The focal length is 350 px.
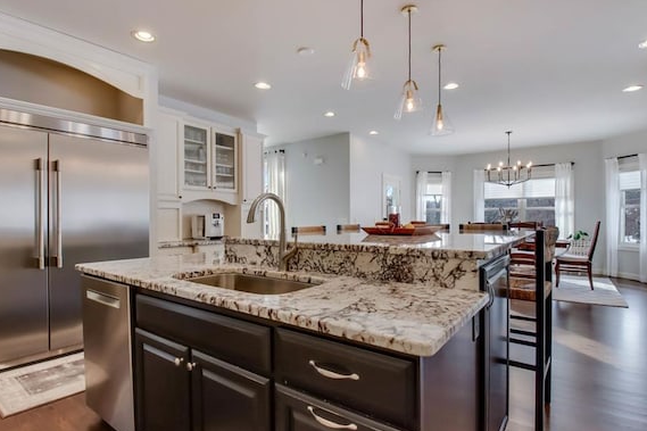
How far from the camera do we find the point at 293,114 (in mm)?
4962

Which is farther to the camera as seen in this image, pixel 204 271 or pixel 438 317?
pixel 204 271

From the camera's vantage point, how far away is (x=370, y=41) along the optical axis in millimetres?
2947

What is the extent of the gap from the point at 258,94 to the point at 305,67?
3.07 ft

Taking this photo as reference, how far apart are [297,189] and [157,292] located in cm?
521

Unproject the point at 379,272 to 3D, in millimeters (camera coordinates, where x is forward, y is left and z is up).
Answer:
(1511, -238, -244)

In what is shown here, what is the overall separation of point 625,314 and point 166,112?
18.9 feet

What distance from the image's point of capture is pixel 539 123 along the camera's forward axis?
562cm

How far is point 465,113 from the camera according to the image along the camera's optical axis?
5.01 metres

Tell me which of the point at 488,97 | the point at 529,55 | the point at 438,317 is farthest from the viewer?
the point at 488,97

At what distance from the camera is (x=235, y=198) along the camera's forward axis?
4.80 m

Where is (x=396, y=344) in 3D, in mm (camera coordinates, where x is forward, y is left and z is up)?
(829, -171, -303)

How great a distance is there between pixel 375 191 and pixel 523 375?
447cm

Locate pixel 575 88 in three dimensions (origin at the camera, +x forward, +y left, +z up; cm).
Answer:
(405, -285, 143)

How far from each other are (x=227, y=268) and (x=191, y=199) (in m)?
2.59

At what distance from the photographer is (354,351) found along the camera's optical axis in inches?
36.2

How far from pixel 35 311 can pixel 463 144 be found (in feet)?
23.6

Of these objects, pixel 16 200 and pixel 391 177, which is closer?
pixel 16 200

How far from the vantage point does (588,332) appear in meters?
3.51

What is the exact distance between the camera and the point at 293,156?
6720 mm

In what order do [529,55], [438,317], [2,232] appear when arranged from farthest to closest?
1. [529,55]
2. [2,232]
3. [438,317]

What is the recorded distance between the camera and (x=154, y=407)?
1.53m

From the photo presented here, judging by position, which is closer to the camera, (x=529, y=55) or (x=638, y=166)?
(x=529, y=55)
